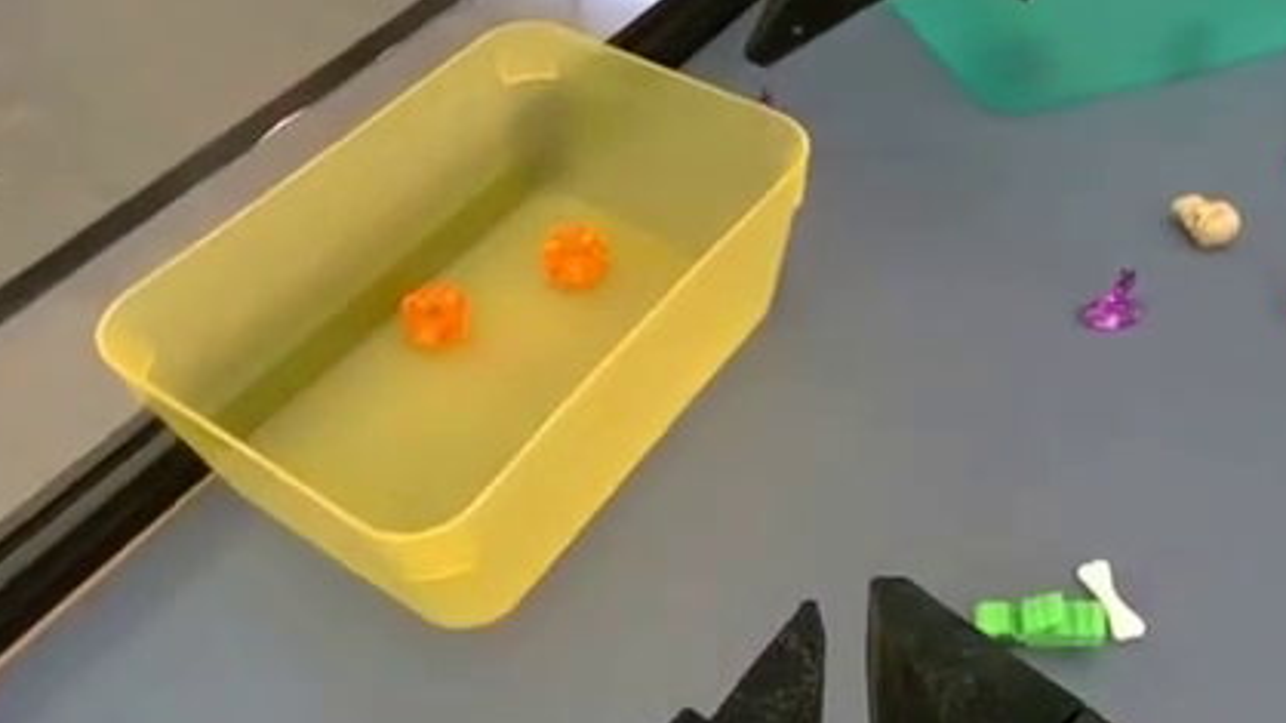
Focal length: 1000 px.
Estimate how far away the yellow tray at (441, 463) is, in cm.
31.1
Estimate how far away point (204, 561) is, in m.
0.298
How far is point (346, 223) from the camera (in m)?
0.320
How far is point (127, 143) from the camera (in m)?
1.746
